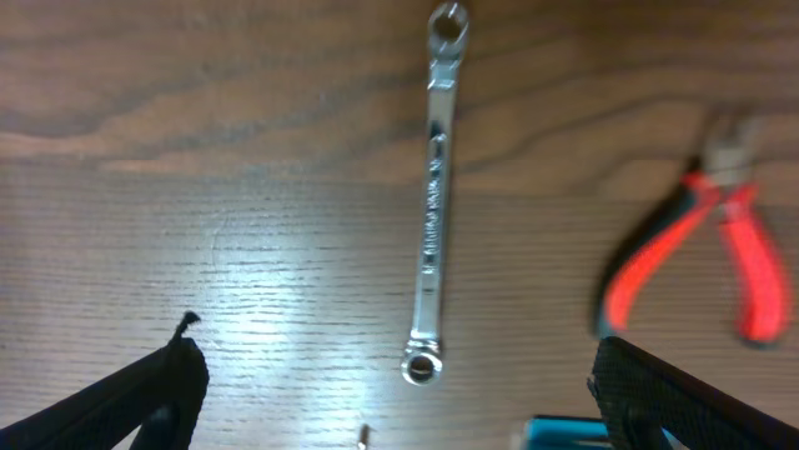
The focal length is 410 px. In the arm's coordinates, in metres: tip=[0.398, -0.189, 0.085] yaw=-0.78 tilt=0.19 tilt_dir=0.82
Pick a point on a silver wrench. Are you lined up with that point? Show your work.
Silver wrench: pixel (447, 25)
Going straight down, the gripper lands at: (397, 251)
Gap right in the image ≈ 0.018 m
Gap up in the image ≈ 0.094 m
Image right, in the arm's axes = (cos(yaw), sin(yaw)) = (cos(-0.78), sin(-0.78)) = (0.711, -0.703)
Image up, in the arm's axes = (-sin(yaw), cos(yaw)) = (0.703, 0.711)
Move = gap right × image right + gap up × image up = 0.018 × (0.711, -0.703) + 0.094 × (0.703, 0.711) = (0.079, 0.054) m
Target = tip + move = (0.398, -0.189) + (0.079, 0.054) = (0.477, -0.135) m
Length of the move = √(0.079² + 0.054²) = 0.096 m
Lined up (within 0.02 m)? 0.096 ≥ 0.02, so no
